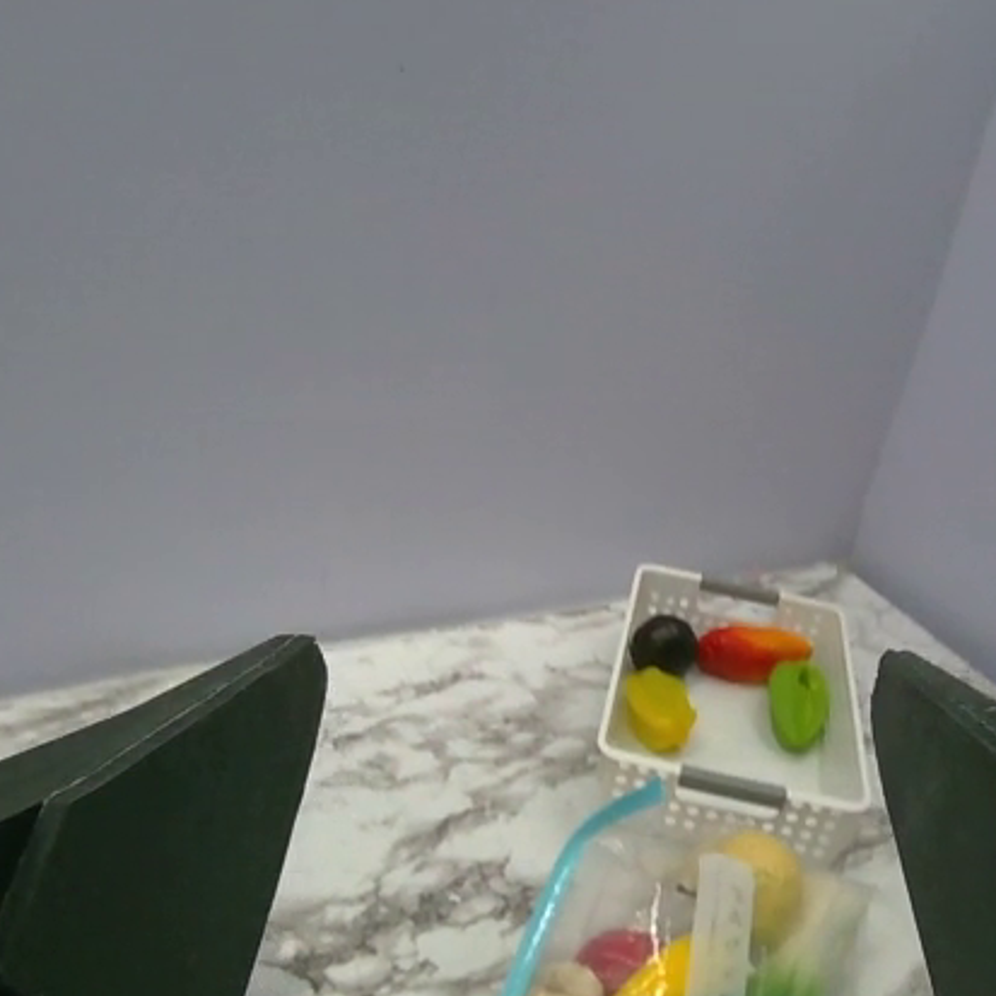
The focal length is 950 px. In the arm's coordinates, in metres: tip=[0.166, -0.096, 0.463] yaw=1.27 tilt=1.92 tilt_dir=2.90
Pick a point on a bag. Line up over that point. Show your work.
Bag: pixel (681, 982)
Where the gripper would land: below the picture
Offset right in the picture ~ 0.096 m
Offset up in the picture ~ 0.207 m
Picture right, in the arm's axes = (cos(yaw), sin(yaw)) = (cos(1.27), sin(1.27)) = (0.296, 0.955)
Picture up, in the arm's axes = (-sin(yaw), cos(yaw)) = (-0.955, 0.296)
Move = offset right * picture right + offset up * picture up = 0.096 * (0.296, 0.955) + 0.207 * (-0.955, 0.296) = (-0.169, 0.153) m
New position = tip + move = (0.166, -0.096) + (-0.169, 0.153) = (-0.003, 0.057) m
Distance to move = sqrt((-0.169)**2 + 0.153**2) = 0.228 m
Already lined up (within 0.02 m)? 0.228 >= 0.02, so no
